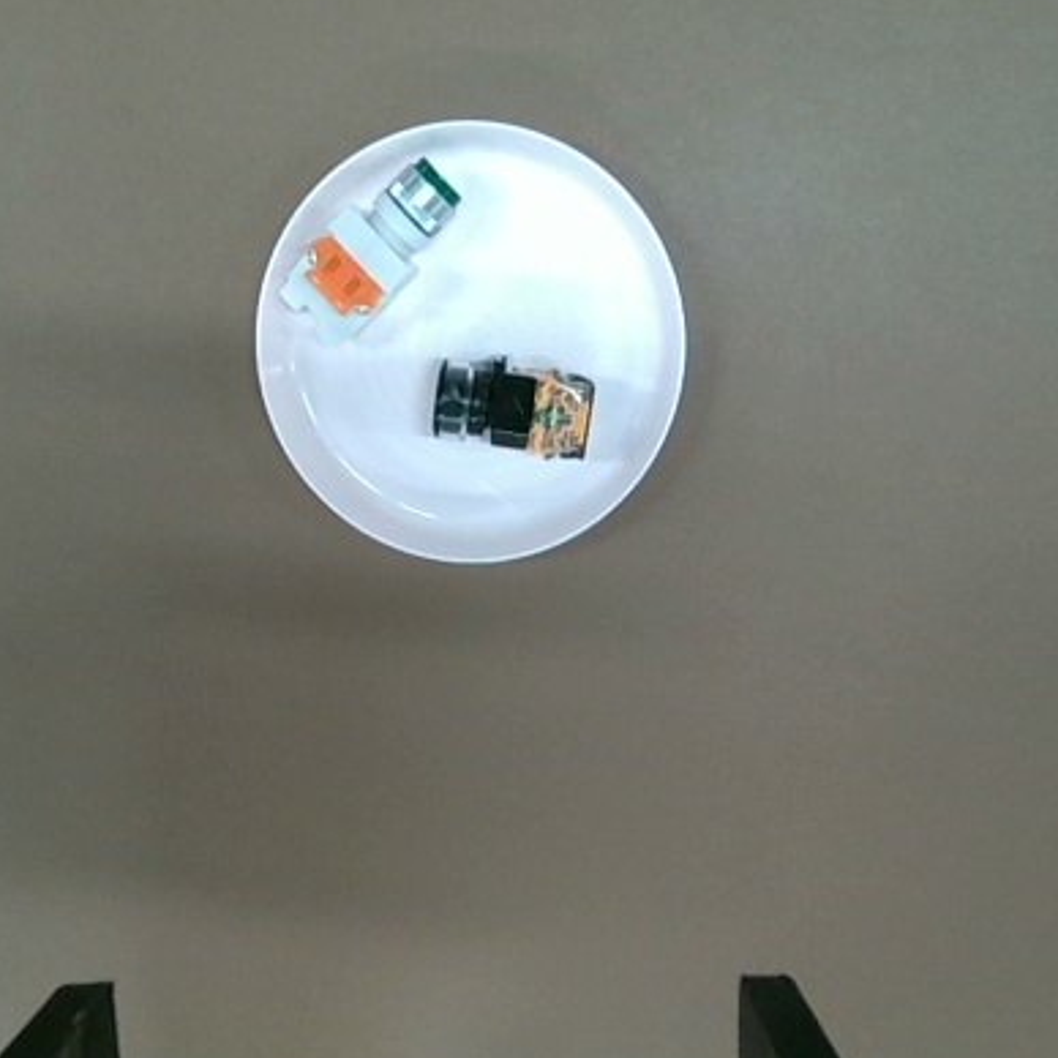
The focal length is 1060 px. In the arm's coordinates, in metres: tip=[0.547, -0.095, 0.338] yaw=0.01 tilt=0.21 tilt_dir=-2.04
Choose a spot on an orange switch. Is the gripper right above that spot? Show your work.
Orange switch: pixel (519, 402)
Going straight down, the gripper lands at: (534, 534)
Error right in the image ≈ -0.005 m
Error up in the image ≈ 0.060 m
Image right, in the arm's axes = (cos(yaw), sin(yaw)) = (cos(0.01), sin(0.01)) = (1.000, 0.010)
Image up, in the arm's axes = (-sin(yaw), cos(yaw)) = (-0.010, 1.000)
Move = error right * image right + error up * image up = -0.005 * (1.000, 0.010) + 0.060 * (-0.010, 1.000) = (-0.006, 0.060) m
Target = tip + move = (0.547, -0.095) + (-0.006, 0.060) = (0.541, -0.035) m
Length of the move = sqrt((-0.006)^2 + 0.060^2) = 0.060 m
Lined up (within 0.02 m)? 0.060 >= 0.02, so no
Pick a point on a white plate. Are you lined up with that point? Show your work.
White plate: pixel (437, 489)
Going straight down, the gripper lands at: (534, 534)
Error right in the image ≈ -0.044 m
Error up in the image ≈ 0.018 m
Image right, in the arm's axes = (cos(yaw), sin(yaw)) = (cos(0.01), sin(0.01)) = (1.000, 0.010)
Image up, in the arm's axes = (-sin(yaw), cos(yaw)) = (-0.010, 1.000)
Move = error right * image right + error up * image up = -0.044 * (1.000, 0.010) + 0.018 * (-0.010, 1.000) = (-0.044, 0.018) m
Target = tip + move = (0.547, -0.095) + (-0.044, 0.018) = (0.503, -0.077) m
Length of the move = sqrt((-0.044)^2 + 0.018^2) = 0.048 m
Lined up (within 0.02 m)? 0.048 >= 0.02, so no
